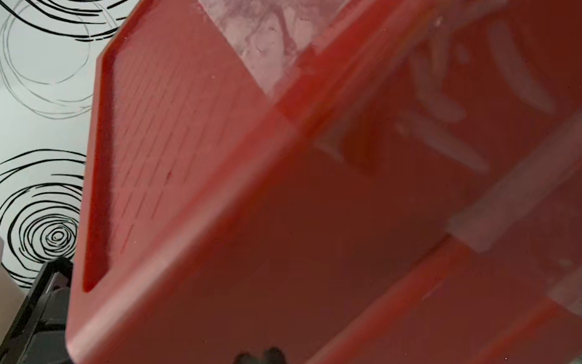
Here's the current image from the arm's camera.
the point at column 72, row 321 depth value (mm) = 115
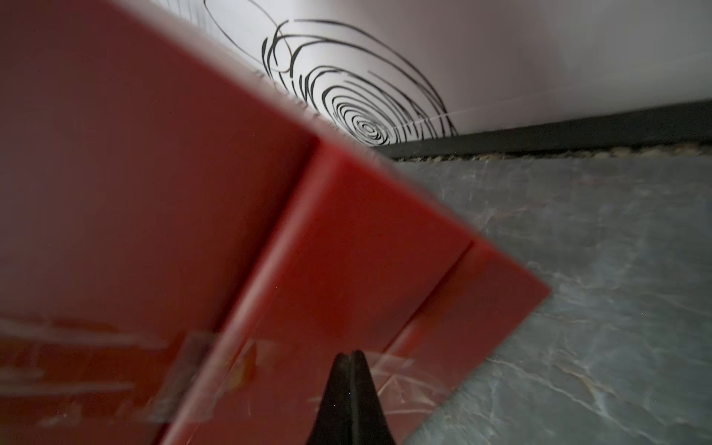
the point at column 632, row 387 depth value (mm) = 105
